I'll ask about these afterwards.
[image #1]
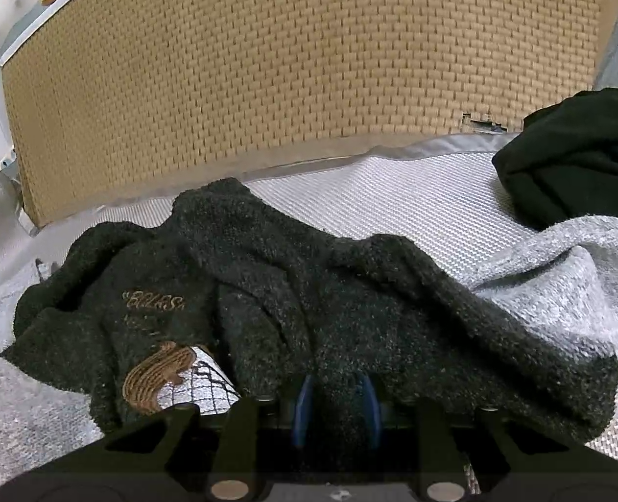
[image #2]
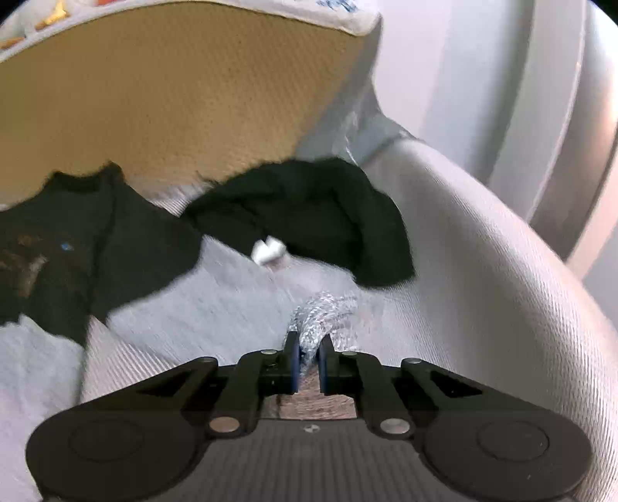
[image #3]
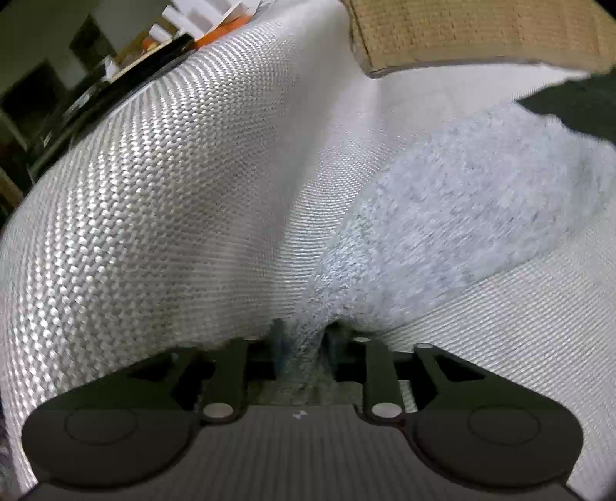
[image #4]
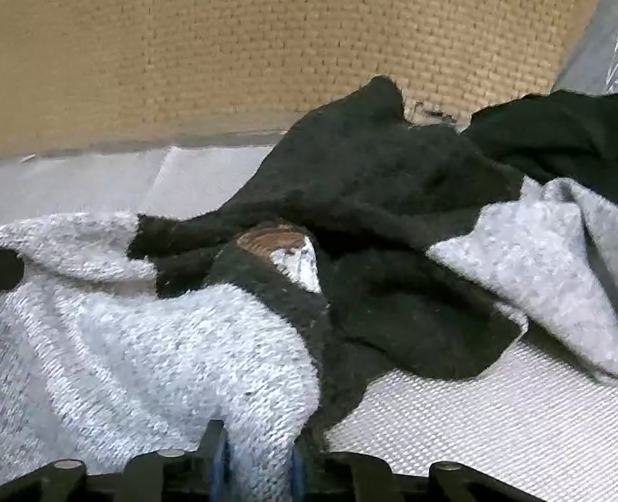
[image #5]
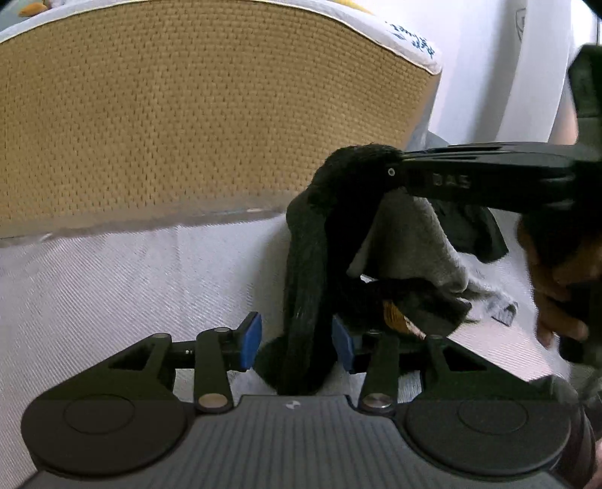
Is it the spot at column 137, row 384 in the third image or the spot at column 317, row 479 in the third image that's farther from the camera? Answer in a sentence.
Out of the spot at column 137, row 384 in the third image and the spot at column 317, row 479 in the third image, the one further from the camera is the spot at column 137, row 384 in the third image.

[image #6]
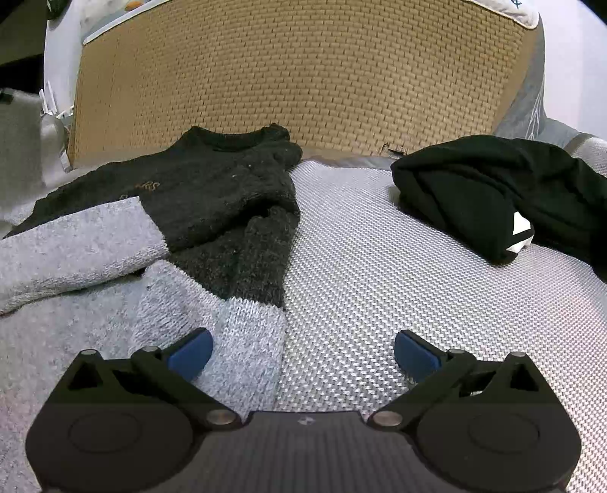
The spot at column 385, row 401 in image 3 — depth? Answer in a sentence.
From where the picture was taken, the spot at column 385, row 401 in image 3 is about 66 millimeters away.

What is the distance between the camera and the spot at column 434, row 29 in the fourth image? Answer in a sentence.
The camera sees the spot at column 434, row 29 in the fourth image at a depth of 495 millimeters.

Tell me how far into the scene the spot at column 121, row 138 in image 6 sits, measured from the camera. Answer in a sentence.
The camera is separated from the spot at column 121, row 138 in image 6 by 506 millimeters.

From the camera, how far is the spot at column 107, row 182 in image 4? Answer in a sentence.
The picture puts the spot at column 107, row 182 in image 4 at a depth of 525 millimeters.

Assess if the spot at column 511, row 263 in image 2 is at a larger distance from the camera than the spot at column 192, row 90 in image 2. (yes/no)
No.

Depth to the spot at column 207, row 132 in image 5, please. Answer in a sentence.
Along the camera's viewing axis, the spot at column 207, row 132 in image 5 is 413 millimeters out.

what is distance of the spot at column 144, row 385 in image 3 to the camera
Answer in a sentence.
The distance from the camera to the spot at column 144, row 385 in image 3 comes out to 66 millimeters.

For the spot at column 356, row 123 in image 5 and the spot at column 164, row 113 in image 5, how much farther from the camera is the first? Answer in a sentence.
The additional distance from the camera to the spot at column 356, row 123 in image 5, beyond the spot at column 164, row 113 in image 5, is 149 millimeters.

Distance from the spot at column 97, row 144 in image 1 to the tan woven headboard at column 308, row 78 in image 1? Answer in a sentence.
The distance separating the tan woven headboard at column 308, row 78 in image 1 and the spot at column 97, row 144 in image 1 is roughly 369 millimeters.

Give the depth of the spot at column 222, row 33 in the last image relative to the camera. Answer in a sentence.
The scene depth at the spot at column 222, row 33 in the last image is 379 millimeters.

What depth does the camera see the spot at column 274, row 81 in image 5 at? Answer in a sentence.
Relative to the camera, the spot at column 274, row 81 in image 5 sits at a depth of 408 millimeters.

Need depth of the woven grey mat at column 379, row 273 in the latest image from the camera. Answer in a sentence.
The range from the camera to the woven grey mat at column 379, row 273 in the latest image is 190 millimeters.

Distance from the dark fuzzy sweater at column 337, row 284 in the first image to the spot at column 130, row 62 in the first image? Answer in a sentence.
The Euclidean distance from the spot at column 130, row 62 in the first image to the dark fuzzy sweater at column 337, row 284 in the first image measures 477 millimeters.

